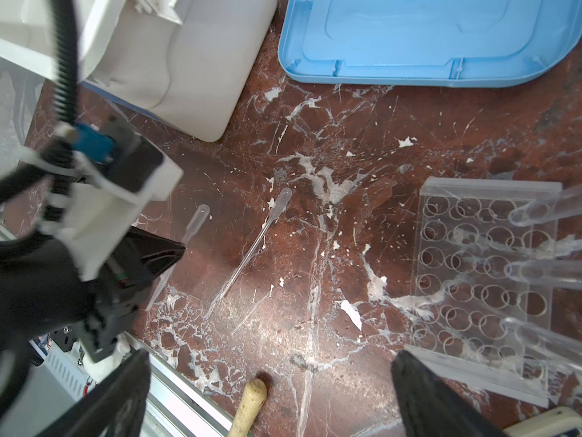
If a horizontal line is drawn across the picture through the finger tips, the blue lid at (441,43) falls above it.
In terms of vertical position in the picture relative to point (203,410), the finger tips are further up.
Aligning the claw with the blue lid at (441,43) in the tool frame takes 161 mm right and 122 mm up.
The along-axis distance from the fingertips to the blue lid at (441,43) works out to 204 mm.
